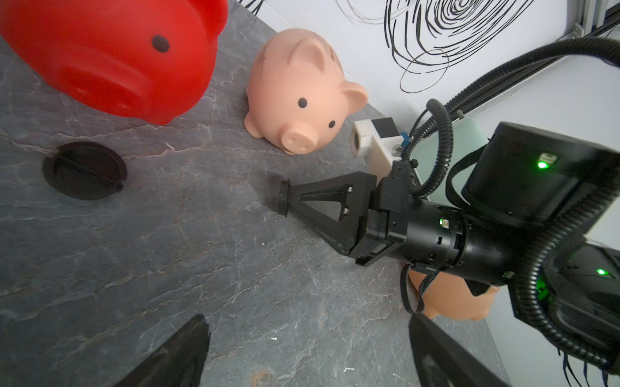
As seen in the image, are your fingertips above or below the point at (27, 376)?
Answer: above
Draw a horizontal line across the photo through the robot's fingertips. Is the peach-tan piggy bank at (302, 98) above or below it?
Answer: above
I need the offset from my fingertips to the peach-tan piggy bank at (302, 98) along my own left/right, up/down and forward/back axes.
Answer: left 0.5 cm, then up 7.4 cm, then forward 13.7 cm
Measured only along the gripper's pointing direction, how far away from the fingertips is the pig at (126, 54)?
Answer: 5.9 cm
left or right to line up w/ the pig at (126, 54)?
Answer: left
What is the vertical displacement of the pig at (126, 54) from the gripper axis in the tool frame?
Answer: up 9.8 cm
